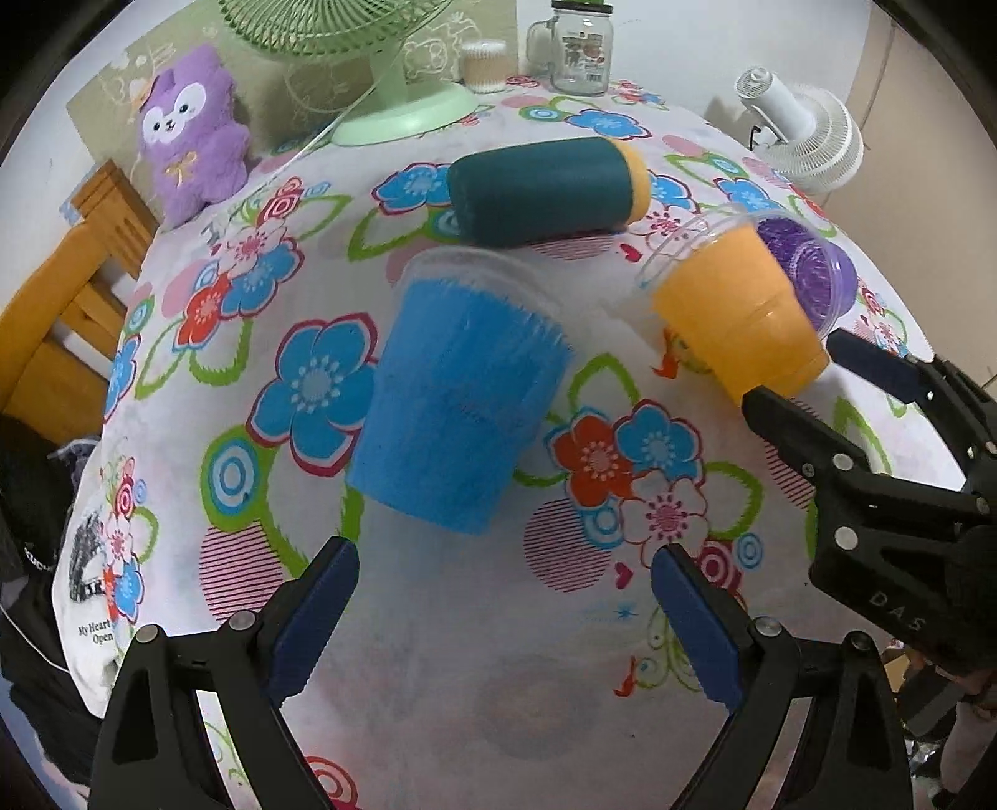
<question>Is it untrue that the orange cup at (736, 312) is not left of the blue cup at (458, 399)?
A. yes
B. no</question>
<answer>B. no</answer>
<question>Would moving the gripper leftward in the image take it from the orange cup at (736, 312) toward the blue cup at (458, 399)?
A. no
B. yes</question>
<answer>B. yes</answer>
